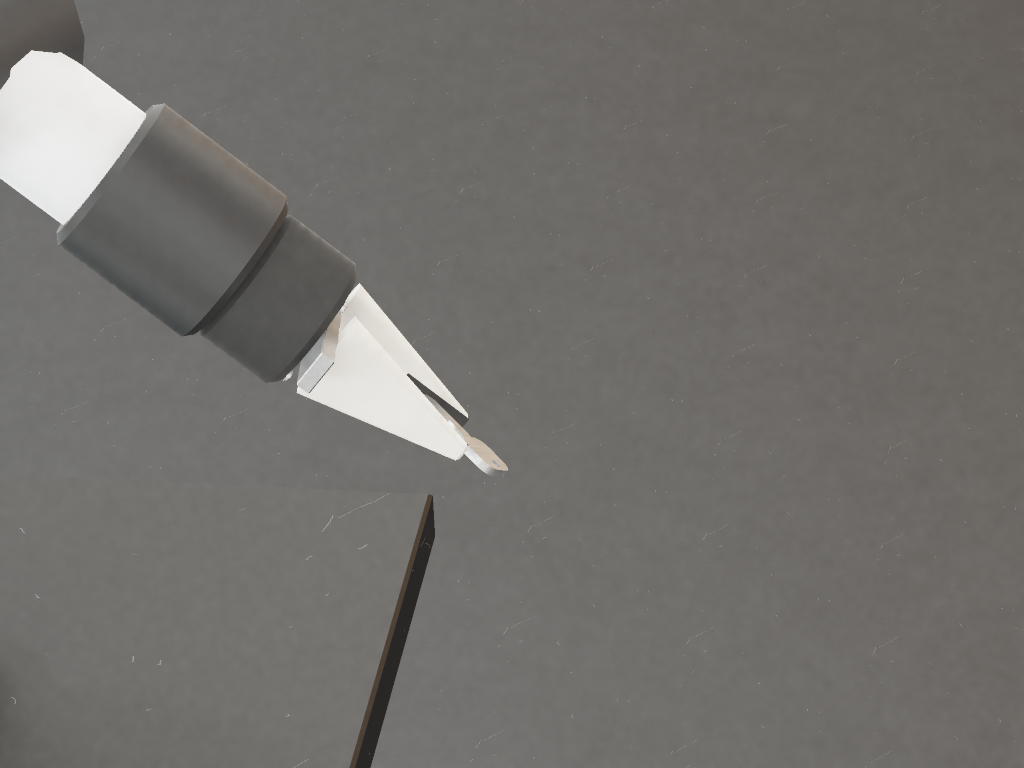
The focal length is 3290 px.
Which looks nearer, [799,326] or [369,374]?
[369,374]

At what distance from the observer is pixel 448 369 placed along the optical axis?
3.132 meters

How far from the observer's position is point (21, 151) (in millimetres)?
1182

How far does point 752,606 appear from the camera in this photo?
2785 mm

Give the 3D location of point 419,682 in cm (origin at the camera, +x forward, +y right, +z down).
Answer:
(271.0, -7.6, 24.6)

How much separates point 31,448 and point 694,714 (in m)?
0.732

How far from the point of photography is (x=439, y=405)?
1251mm

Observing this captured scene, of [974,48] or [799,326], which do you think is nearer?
[799,326]

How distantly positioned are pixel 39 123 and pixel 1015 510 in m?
1.833

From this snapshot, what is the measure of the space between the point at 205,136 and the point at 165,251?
5.0cm

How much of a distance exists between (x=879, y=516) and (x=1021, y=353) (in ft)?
1.027

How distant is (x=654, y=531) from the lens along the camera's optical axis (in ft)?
9.470

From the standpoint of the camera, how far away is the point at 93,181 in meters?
1.185

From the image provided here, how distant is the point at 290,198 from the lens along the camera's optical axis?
3.436 meters

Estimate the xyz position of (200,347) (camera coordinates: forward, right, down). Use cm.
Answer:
(318.3, -30.1, -3.5)

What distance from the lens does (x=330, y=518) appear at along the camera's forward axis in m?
1.662

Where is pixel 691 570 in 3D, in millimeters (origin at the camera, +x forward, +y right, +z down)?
(2834, 155, 161)

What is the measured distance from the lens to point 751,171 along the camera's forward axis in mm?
3452

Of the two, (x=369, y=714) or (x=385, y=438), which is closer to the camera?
(x=369, y=714)

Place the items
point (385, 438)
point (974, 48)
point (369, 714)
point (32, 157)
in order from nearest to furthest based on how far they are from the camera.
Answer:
point (32, 157), point (369, 714), point (385, 438), point (974, 48)

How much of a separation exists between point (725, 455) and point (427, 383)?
1.751 metres

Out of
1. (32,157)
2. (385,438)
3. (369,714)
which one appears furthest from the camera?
(385,438)

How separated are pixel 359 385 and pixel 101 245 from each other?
107mm
